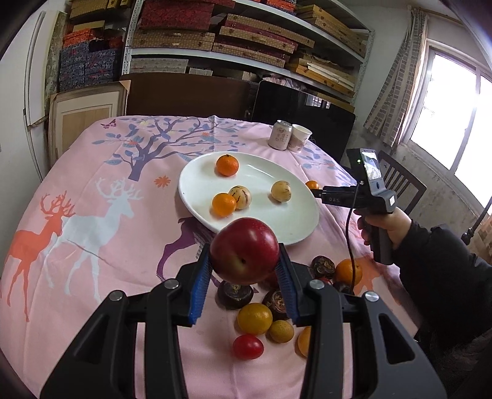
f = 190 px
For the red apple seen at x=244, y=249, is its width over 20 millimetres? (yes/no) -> Yes
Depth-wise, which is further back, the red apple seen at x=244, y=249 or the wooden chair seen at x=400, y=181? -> wooden chair
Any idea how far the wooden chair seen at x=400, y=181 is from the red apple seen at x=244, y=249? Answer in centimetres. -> 107.5
